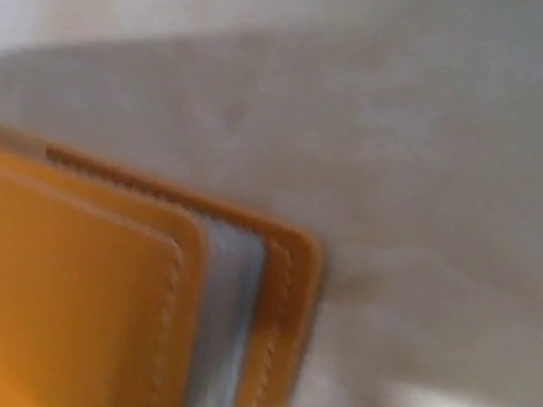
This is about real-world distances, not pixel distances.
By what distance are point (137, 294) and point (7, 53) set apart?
0.219ft

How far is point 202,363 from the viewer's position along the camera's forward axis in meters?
0.095

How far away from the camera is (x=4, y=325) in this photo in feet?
0.359

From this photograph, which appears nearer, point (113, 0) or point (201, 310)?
point (201, 310)

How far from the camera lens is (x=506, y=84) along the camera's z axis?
0.324 ft

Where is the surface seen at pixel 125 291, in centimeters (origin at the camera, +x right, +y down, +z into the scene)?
(-2.0, 1.2, 9.2)

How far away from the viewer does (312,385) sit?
0.116 metres

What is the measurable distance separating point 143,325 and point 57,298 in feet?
0.060

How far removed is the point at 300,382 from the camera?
0.384 feet

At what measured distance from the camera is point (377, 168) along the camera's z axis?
10.7 centimetres

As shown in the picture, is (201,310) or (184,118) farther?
(184,118)

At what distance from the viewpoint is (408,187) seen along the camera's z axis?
106mm

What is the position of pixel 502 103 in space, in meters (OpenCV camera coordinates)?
(0.032, -0.014, 0.099)

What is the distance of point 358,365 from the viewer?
11.3 centimetres

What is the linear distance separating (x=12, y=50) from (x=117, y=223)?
58 millimetres

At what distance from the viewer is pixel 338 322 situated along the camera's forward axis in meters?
0.113

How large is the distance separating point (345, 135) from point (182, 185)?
0.031m

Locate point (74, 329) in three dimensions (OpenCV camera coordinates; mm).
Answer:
(-30, 19, 99)

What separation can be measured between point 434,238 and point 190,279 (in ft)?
0.131

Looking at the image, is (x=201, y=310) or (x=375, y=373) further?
(x=375, y=373)

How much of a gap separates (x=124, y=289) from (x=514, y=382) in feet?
0.197
